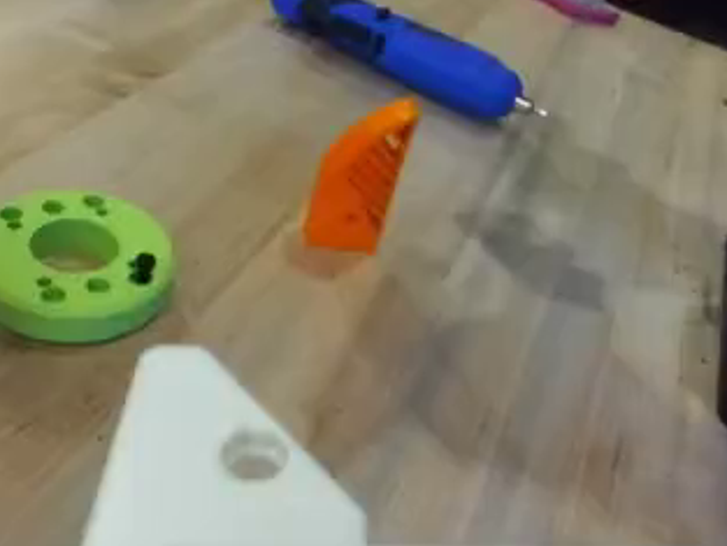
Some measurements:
Relative to the camera, the point at x=205, y=173 sits at a depth of 0.483 metres.
Along the camera's viewing axis, the point at x=379, y=372 is 0.395 metres out.
Looking through the camera, the point at x=546, y=128 is about 0.645 metres away.
Looking through the camera, the point at x=500, y=403 is about 0.401 metres away.
The difference in camera distance, the point at x=393, y=75 minus the point at x=66, y=154, is 0.162 metres.
